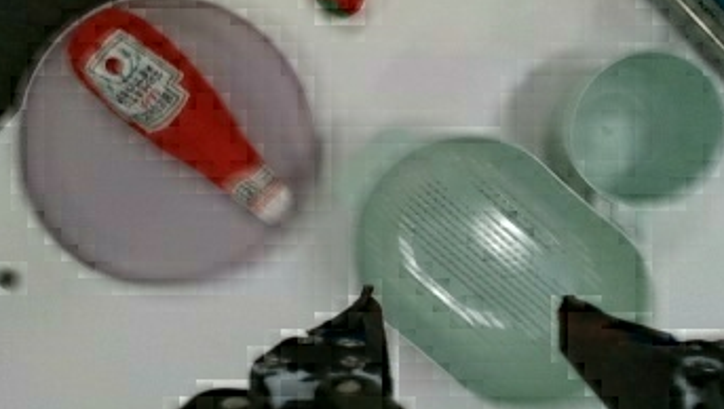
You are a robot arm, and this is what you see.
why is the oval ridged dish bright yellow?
it's not yellow, it's pale green

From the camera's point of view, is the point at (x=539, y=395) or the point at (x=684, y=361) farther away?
point at (x=539, y=395)

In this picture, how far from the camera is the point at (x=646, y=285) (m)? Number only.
0.546

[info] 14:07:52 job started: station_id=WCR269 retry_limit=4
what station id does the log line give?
the station id is WCR269.

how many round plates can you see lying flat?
there is one round plate.

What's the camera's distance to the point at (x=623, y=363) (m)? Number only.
0.148

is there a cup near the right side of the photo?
yes, a green one

